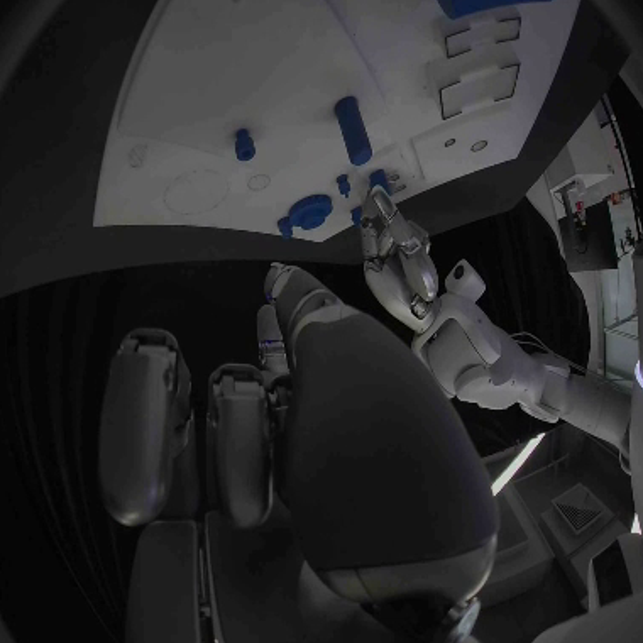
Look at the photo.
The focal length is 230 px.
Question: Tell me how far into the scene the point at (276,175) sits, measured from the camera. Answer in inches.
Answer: about 8.4in

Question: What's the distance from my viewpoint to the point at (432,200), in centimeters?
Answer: about 39.9cm

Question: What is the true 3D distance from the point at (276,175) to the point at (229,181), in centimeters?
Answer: about 4.8cm

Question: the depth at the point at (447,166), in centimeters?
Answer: about 26.2cm

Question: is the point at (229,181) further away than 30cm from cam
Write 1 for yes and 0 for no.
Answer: 0

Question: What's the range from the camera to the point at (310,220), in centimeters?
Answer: about 30.5cm

